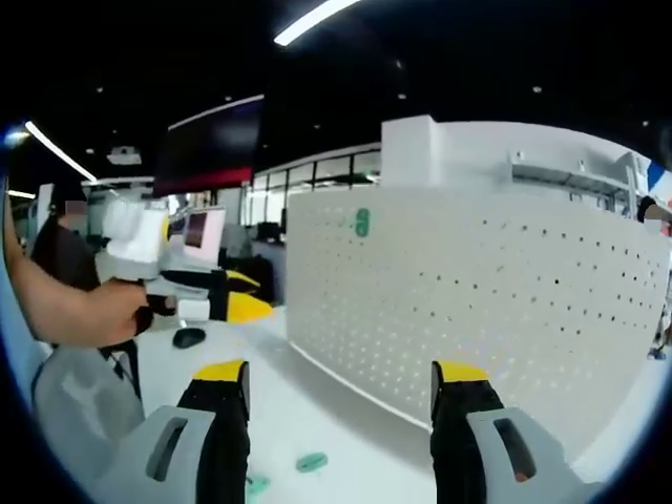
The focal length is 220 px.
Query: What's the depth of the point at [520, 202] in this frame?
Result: ~7.1 inches
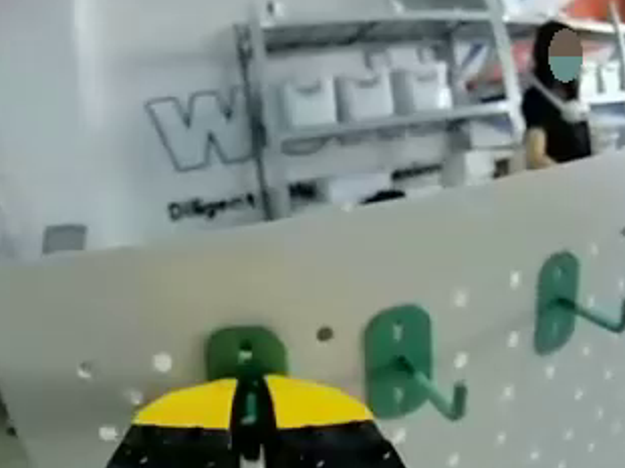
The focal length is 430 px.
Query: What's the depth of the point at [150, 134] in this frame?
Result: ~94.3 inches
